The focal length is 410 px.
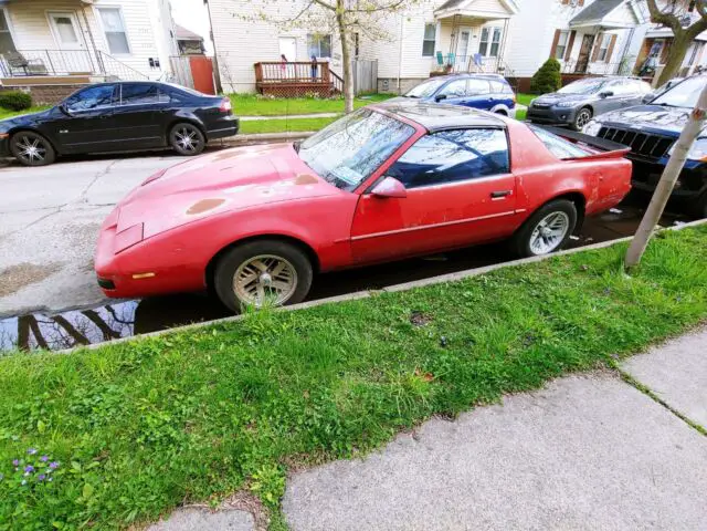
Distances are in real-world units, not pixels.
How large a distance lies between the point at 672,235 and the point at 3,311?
6403 millimetres

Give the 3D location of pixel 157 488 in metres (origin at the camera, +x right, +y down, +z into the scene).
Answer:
(-0.87, 0.99, 1.81)

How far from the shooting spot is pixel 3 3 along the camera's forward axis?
1371cm

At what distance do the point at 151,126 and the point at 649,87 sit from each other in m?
14.4

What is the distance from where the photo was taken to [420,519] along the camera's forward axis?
5.89 feet

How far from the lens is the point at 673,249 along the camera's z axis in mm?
3969

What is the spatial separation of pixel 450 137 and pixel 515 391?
80.8 inches

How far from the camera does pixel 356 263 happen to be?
3.34m

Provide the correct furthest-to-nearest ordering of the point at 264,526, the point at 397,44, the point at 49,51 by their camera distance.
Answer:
1. the point at 397,44
2. the point at 49,51
3. the point at 264,526

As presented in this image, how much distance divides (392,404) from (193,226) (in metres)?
1.73

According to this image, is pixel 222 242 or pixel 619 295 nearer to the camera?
pixel 222 242

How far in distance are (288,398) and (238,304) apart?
1028 millimetres

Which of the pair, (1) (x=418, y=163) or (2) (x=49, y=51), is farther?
(2) (x=49, y=51)

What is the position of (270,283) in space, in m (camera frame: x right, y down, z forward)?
(-0.64, 0.14, 3.12)

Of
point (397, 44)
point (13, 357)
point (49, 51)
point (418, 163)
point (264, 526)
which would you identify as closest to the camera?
point (264, 526)

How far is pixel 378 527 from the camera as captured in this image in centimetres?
176

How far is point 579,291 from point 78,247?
16.2ft

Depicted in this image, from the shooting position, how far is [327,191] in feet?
10.1

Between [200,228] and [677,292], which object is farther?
[677,292]

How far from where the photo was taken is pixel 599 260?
3.79 m

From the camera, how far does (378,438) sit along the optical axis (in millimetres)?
2143

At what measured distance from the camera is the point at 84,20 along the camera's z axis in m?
14.5

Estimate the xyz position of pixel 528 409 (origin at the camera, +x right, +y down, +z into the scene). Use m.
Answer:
(1.02, 0.84, 2.36)
